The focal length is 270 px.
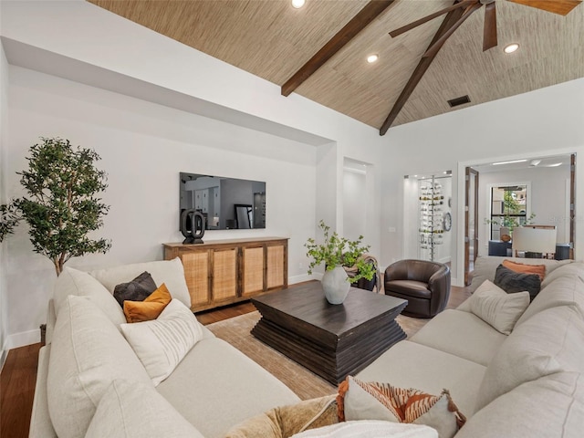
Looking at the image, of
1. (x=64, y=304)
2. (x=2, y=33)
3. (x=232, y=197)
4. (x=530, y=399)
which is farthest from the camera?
(x=232, y=197)

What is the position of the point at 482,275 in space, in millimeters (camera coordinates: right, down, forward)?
(1996, 589, 2805)

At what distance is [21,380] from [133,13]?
11.7 feet

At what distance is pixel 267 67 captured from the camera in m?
3.85

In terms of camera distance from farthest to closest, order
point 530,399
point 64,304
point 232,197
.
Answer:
point 232,197
point 64,304
point 530,399

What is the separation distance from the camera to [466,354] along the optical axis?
1706 mm

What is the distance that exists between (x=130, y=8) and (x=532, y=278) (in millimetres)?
4549

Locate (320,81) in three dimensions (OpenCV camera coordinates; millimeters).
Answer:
(467, -2232, 4344)

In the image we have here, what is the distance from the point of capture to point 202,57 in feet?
11.2

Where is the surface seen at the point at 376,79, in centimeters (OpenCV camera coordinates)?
(145, -239, 459)

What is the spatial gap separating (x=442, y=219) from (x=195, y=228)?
19.4 feet

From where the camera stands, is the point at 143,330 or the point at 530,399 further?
the point at 143,330

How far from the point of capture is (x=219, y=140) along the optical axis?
419cm

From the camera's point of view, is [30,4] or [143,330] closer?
[143,330]

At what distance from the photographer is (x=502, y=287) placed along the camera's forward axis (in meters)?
2.34

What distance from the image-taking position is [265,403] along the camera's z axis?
1211mm

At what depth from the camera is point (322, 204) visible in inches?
214

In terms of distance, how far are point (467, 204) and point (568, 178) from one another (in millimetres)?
3471

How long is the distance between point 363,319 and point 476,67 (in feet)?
14.8

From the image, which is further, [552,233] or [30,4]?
[552,233]

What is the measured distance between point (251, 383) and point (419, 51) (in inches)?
199

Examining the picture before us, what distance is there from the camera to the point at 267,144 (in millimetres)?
4801

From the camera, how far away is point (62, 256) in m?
2.43
